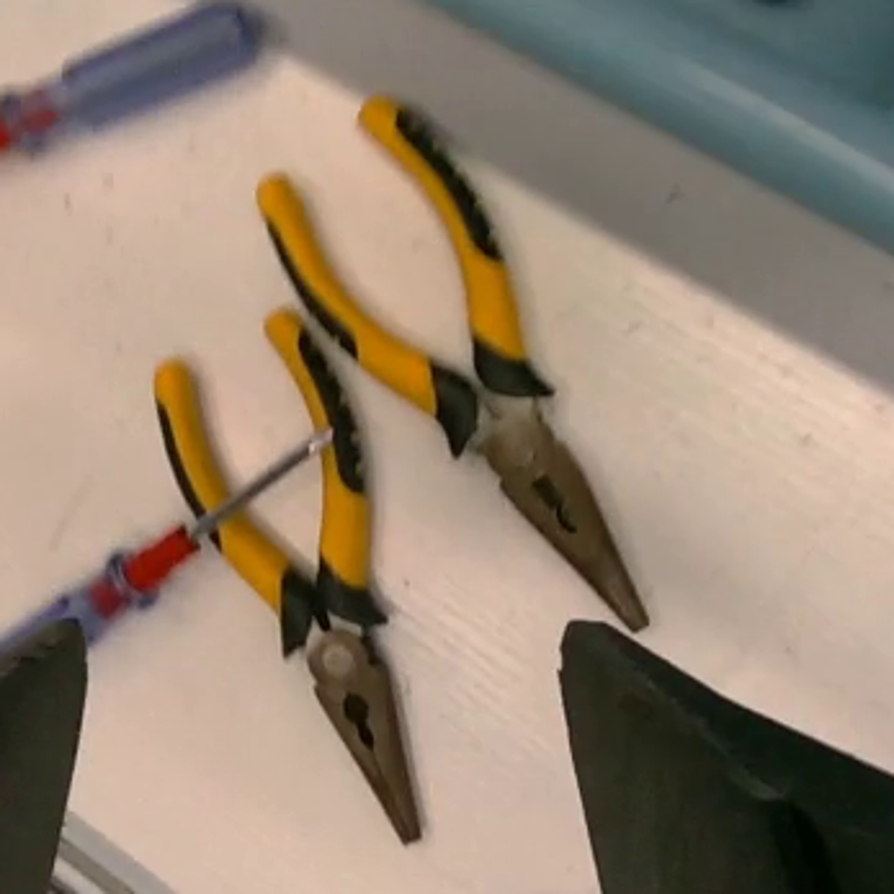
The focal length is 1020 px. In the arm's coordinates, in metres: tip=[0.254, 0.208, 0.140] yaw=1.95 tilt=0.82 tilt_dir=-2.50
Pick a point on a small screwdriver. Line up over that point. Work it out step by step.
Small screwdriver: at (202, 45)
Going straight down, the gripper lands at: (463, 537)
Error right in the image ≈ -0.072 m
Error up in the image ≈ 0.144 m
Image right, in the arm's axes = (cos(yaw), sin(yaw)) = (cos(1.95), sin(1.95)) = (-0.370, 0.929)
Image up, in the arm's axes = (-sin(yaw), cos(yaw)) = (-0.929, -0.370)
Move = error right × image right + error up × image up = -0.072 × (-0.370, 0.929) + 0.144 × (-0.929, -0.370) = (-0.107, -0.120) m
New position = tip + move = (0.254, 0.208) + (-0.107, -0.120) = (0.147, 0.088) m
Length of the move = √((-0.107)² + (-0.120)²) = 0.161 m
Lined up before moving (within 0.02 m)? 0.161 ≥ 0.02, so no
